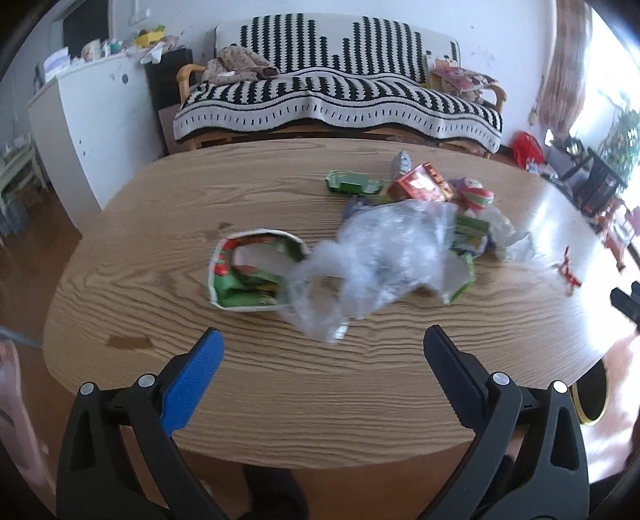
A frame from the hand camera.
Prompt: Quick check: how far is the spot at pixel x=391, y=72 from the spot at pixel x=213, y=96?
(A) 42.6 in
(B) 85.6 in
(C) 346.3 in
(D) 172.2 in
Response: A

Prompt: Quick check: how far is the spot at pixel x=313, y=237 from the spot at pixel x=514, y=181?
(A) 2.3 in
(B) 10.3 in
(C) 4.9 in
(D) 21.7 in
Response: D

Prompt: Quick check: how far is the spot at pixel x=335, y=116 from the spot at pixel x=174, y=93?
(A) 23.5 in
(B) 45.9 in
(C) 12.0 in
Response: B

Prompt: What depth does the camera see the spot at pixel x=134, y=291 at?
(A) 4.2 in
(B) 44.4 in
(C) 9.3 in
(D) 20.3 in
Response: C

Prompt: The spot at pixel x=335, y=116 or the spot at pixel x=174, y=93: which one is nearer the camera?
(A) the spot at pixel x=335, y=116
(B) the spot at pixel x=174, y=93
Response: A

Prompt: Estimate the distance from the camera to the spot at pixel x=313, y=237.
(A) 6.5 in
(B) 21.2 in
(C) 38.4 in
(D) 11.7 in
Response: D

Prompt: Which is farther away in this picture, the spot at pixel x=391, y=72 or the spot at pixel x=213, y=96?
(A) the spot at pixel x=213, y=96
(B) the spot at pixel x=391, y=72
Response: B

